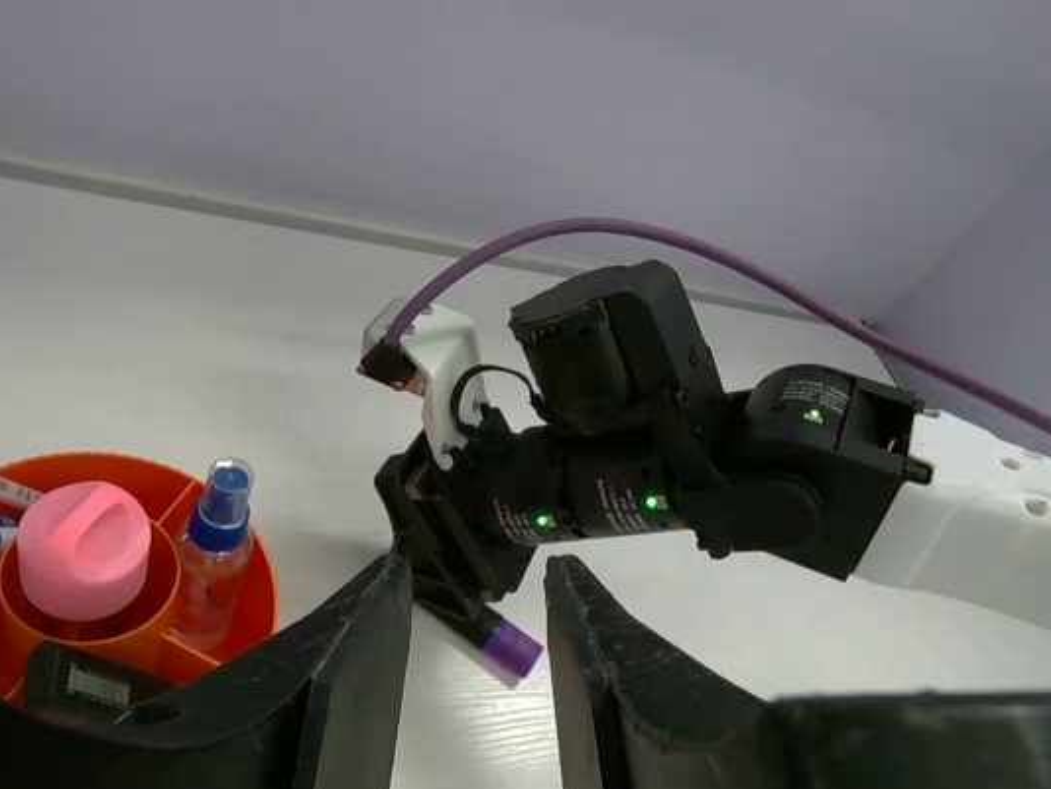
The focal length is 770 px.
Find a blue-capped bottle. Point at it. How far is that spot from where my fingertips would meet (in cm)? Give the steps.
Where the fingertips would meet: pixel (474, 567), depth ~ 14.9 cm
Blue-capped bottle: pixel (217, 542), depth ~ 31.9 cm
Ahead = object depth - fingertip depth = 31.9 - 14.9 = 17.0 cm
Right of the fingertips ~ -11.4 cm
Down from the fingertips ~ 0.8 cm
Distance = sqrt(ahead**2 + right**2 + down**2) = sqrt(17.0**2 + (-11.4)**2 + 0.8**2) = 20.5 cm
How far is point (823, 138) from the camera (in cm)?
75.3
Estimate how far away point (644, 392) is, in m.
0.31
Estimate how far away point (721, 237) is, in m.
0.83
